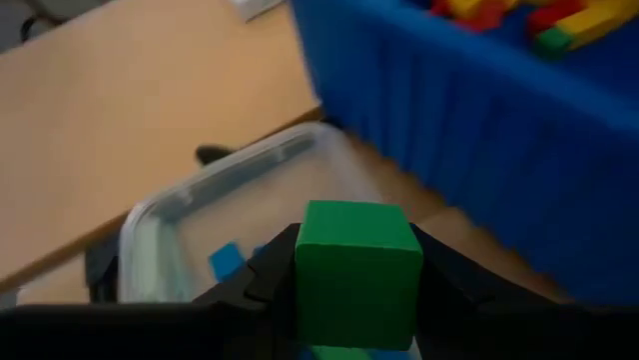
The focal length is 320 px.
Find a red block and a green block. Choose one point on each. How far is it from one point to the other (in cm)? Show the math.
Red block: at (549, 14), depth ≈ 41.2 cm
Green block: at (553, 41), depth ≈ 39.4 cm
Gap across the image ≈ 4.3 cm
Depth gap = 41.2 - 39.4 = 1.8 cm
Straight-line distance = √(gap across the image² + depth gap²) = √(4.3² + 1.8²) = 4.7 cm
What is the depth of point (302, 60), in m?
0.555
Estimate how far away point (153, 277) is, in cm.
33.2
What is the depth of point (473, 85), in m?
0.191
